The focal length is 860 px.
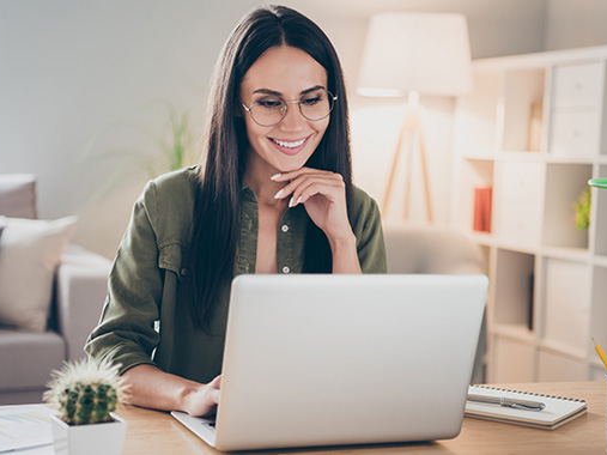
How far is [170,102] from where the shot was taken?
378 centimetres

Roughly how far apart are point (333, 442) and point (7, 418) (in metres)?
0.44

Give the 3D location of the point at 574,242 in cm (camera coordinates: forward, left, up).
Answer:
(357, -112, -6)

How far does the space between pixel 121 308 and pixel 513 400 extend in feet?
2.10

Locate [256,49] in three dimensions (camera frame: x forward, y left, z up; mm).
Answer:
(1529, 83, 316)

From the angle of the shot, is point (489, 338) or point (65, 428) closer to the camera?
point (65, 428)

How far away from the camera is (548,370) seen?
11.6ft

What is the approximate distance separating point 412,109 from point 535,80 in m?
0.55

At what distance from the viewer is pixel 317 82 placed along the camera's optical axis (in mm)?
1561

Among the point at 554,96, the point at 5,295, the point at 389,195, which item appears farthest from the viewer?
the point at 389,195

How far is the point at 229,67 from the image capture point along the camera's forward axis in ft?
5.08

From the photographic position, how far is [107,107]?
3.68 metres

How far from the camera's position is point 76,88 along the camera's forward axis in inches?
143

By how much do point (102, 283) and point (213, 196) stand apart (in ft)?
4.64

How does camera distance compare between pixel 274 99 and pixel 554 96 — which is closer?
pixel 274 99

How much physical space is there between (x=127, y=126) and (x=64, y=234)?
805 millimetres

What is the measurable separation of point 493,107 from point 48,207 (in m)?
2.06

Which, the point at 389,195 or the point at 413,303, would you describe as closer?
the point at 413,303

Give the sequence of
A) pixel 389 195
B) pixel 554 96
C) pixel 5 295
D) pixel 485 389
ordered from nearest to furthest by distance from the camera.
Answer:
1. pixel 485 389
2. pixel 5 295
3. pixel 554 96
4. pixel 389 195

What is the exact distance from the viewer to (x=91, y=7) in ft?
11.9

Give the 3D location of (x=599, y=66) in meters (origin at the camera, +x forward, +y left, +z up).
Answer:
(3.24, -1.11, 0.60)

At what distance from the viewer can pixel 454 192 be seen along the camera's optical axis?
4.21 metres

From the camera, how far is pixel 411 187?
427cm
